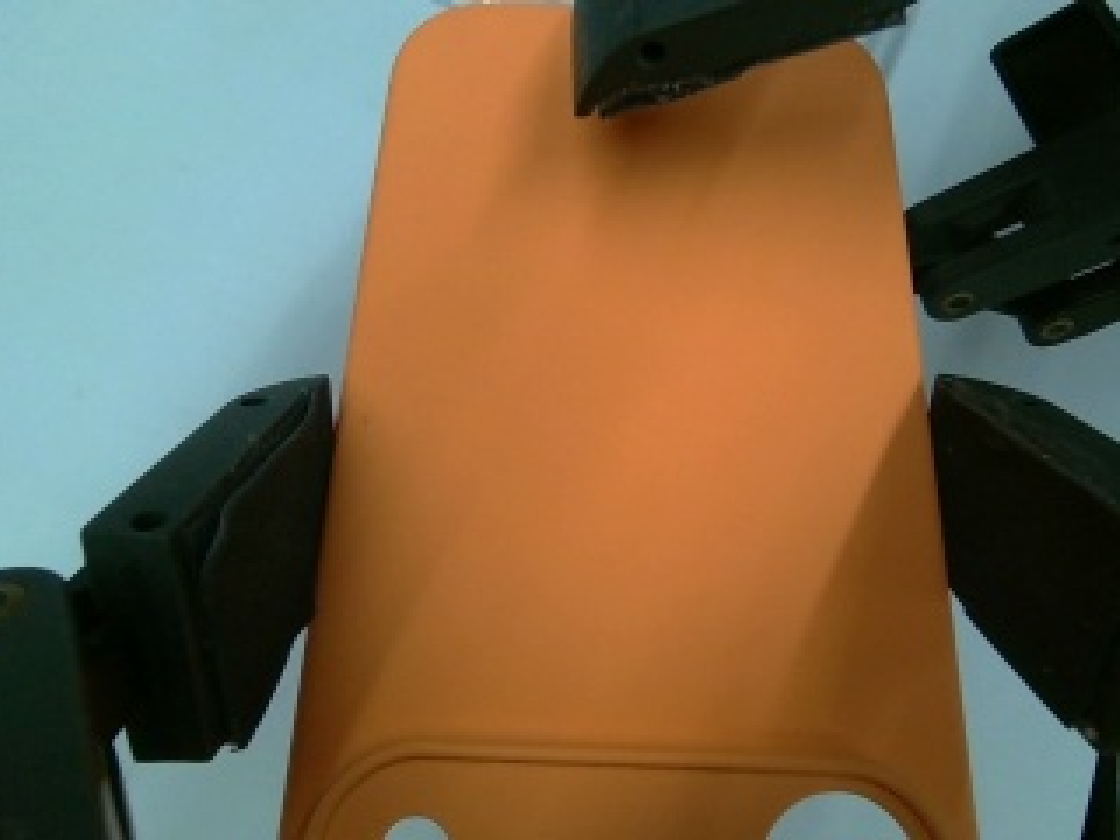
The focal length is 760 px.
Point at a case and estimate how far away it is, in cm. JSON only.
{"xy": [628, 435], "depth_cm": 8.7}
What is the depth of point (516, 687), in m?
0.078
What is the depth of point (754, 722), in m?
0.077
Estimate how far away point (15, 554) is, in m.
0.173
